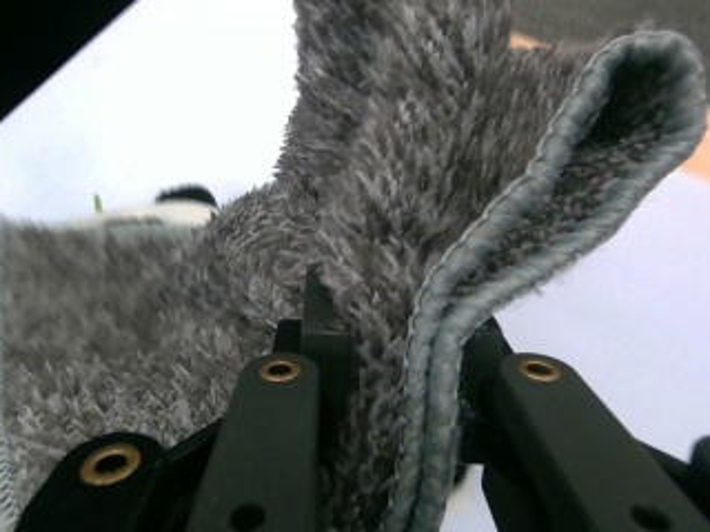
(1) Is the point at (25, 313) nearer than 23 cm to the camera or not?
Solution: Yes
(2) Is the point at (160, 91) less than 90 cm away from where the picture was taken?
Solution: Yes
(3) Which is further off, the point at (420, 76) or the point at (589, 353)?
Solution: point at (589, 353)
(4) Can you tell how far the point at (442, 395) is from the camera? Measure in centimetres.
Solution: 8
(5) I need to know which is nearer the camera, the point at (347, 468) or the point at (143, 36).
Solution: point at (347, 468)
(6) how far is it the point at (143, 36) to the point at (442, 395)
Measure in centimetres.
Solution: 44
